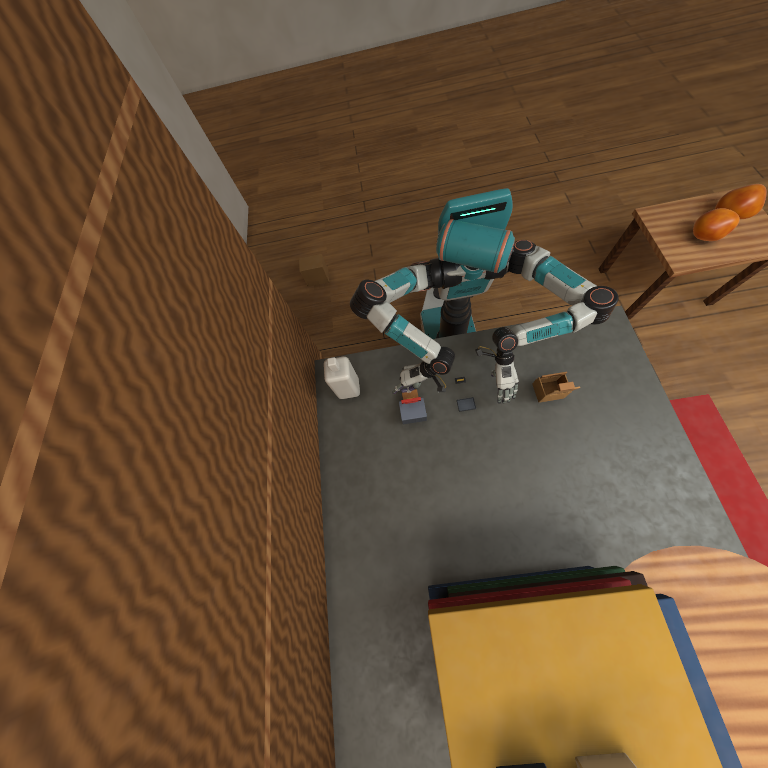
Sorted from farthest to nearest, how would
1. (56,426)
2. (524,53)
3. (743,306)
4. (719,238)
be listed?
1. (524,53)
2. (743,306)
3. (719,238)
4. (56,426)

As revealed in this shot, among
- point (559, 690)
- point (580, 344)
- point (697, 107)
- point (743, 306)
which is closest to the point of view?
point (559, 690)

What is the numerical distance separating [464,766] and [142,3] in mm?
5951

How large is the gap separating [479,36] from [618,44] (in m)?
1.426

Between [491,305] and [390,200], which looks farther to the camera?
[390,200]

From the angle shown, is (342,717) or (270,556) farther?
(342,717)

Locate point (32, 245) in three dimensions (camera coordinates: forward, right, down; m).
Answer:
(0.370, -0.411, -0.162)

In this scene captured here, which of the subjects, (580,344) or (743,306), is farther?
(743,306)

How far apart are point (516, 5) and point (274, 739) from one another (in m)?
6.086

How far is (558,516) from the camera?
1115 mm

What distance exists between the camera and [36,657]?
0.311 m

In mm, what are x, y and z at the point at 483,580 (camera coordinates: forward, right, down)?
(1012, 318, 628)

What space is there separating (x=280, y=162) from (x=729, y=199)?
3473 mm

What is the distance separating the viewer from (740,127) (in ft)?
8.495

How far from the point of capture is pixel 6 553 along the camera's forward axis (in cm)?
30.2

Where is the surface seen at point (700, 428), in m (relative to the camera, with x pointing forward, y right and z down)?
(1.787, 1.787, 0.251)

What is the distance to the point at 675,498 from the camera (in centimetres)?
109.0

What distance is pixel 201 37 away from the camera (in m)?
3.502

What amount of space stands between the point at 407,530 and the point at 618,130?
3.724m

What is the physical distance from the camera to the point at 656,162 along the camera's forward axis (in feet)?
8.425

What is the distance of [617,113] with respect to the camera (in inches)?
111.45

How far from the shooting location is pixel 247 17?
11.189 ft

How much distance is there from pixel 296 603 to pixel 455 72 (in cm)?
475.5
